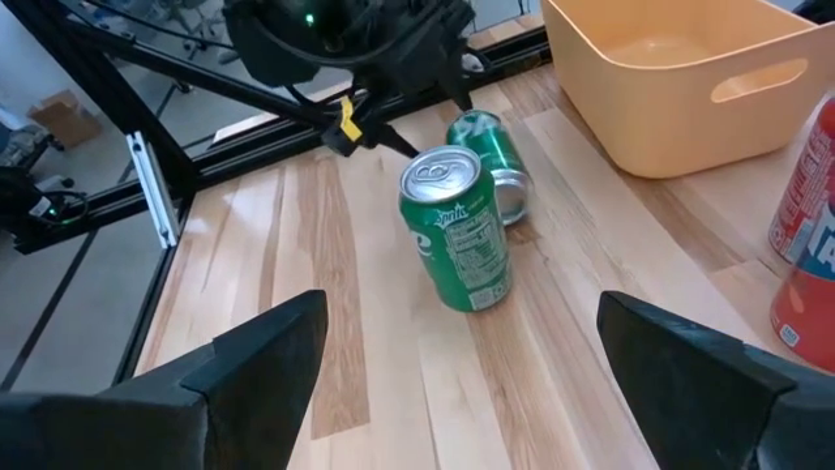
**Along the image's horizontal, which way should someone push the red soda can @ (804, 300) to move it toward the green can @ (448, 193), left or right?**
left

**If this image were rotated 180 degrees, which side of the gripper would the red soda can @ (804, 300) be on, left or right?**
left

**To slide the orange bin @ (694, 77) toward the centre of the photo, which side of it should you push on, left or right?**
right

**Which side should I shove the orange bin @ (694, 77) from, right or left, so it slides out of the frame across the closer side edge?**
left

